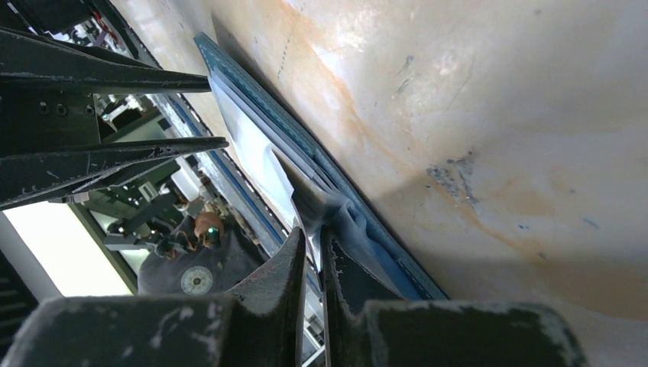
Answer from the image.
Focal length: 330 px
Quick one: depth of pixel (50, 234)?
Options: 80.6 in | 130.7 in
-> 130.7 in
Seen from the camera, which is farther off, pixel (21, 119) or pixel (451, 180)?
Options: pixel (21, 119) | pixel (451, 180)
-> pixel (21, 119)
Give the depth of pixel (365, 54) relative to the camera.
Options: 2.3 in | 1.6 in
-> 2.3 in
